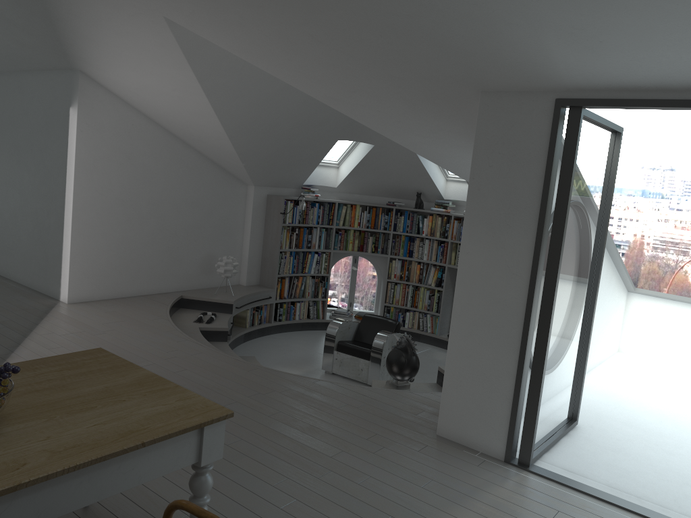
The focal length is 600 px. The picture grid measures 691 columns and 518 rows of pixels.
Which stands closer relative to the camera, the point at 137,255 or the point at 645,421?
the point at 645,421

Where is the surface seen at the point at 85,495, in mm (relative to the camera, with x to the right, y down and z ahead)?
(-872, 853, 2004)

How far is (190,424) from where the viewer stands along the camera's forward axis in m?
2.29

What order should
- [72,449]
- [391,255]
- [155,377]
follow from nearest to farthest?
[72,449] → [155,377] → [391,255]

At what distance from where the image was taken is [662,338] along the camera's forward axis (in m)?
6.95

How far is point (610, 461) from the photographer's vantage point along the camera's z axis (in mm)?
4193

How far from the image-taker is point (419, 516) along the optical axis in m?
3.26

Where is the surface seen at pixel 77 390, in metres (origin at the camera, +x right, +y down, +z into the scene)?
(-1.11, 0.62, 2.49)

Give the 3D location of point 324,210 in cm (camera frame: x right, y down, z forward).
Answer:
(-32, -48, 919)

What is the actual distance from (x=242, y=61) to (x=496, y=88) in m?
2.63

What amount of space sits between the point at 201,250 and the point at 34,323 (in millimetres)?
2609

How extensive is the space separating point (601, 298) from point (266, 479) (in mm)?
4239

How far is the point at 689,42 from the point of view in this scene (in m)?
2.96

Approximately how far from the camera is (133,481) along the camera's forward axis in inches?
84.7

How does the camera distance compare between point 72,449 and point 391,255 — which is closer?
point 72,449

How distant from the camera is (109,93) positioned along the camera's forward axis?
683 centimetres

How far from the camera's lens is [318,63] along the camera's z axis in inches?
177

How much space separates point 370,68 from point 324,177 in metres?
5.01

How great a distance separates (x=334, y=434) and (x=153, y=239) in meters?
4.38

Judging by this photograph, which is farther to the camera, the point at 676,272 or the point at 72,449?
the point at 676,272

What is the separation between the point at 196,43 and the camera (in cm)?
511

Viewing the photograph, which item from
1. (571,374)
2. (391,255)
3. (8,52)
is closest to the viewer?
(8,52)

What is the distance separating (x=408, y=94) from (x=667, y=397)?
12.8 feet
